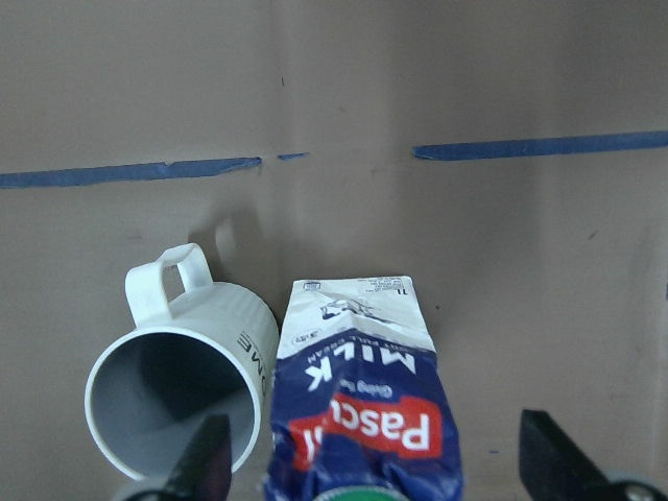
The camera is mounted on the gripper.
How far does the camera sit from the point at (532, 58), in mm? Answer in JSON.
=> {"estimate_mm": 282}
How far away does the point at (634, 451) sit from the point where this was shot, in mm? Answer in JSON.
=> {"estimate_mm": 336}
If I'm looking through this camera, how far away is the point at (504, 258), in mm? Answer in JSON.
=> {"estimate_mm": 308}
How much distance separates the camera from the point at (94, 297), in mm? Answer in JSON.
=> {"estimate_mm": 314}
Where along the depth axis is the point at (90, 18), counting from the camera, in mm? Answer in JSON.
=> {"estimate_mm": 277}
